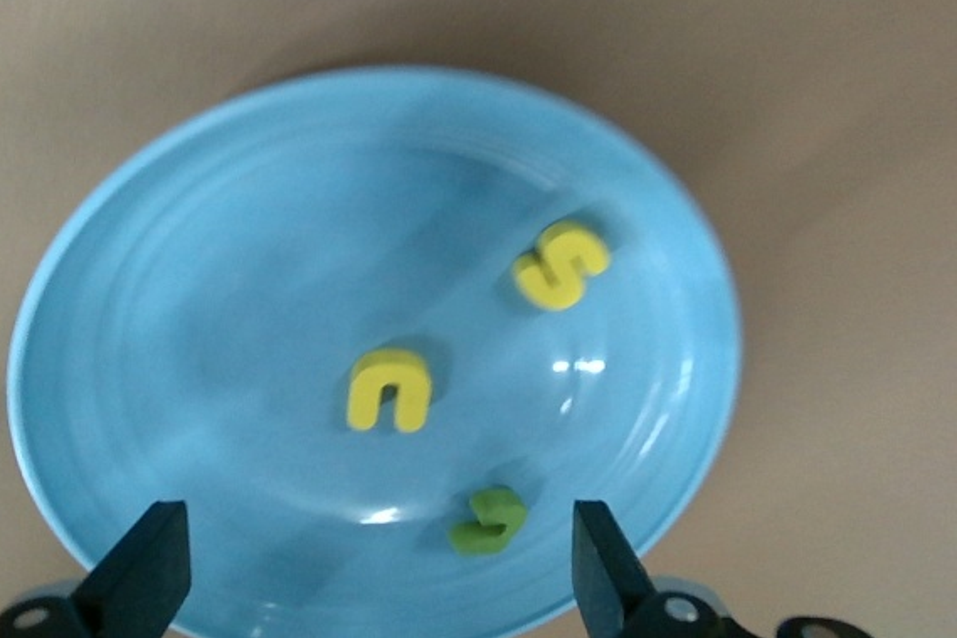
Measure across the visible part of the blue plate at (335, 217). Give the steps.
Real size ~ 19.0 cm
Edges: (10, 365), (737, 365)
Apparent size = 737 - 10 = 727 px
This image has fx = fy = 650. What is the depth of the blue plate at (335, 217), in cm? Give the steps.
Distance from the camera = focal length * real size / apparent size = 650 * 19.0 / 727 = 17.0 cm
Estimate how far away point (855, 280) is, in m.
0.209
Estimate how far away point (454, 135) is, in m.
0.161
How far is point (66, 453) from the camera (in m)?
0.176
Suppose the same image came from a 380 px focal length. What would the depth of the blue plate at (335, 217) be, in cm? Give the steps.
Distance from the camera = focal length * real size / apparent size = 380 * 19.0 / 727 = 9.9 cm
